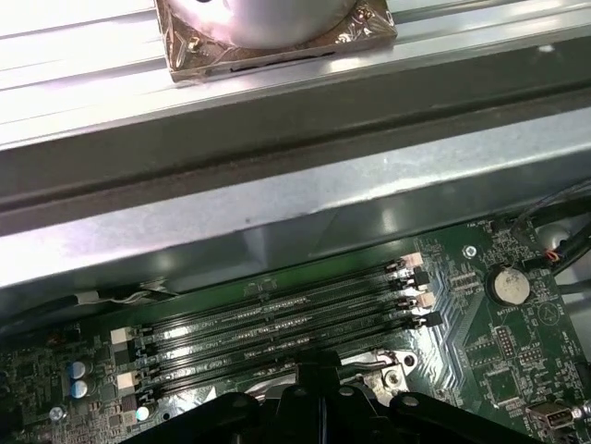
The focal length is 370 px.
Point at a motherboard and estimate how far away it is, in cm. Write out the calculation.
Location: (450, 300)
Opposite edges: (32, 332), (574, 331)
Apparent span = sqrt((574 - 32)^2 + (332 - 331)^2) = 542 px
Real span ≈ 29.3 cm
Distance from the camera = focal length * real span / apparent span = 370 * 29.3 / 542 = 20.0 cm
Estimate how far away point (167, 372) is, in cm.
18.5
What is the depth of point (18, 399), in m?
0.181
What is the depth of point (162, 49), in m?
0.257
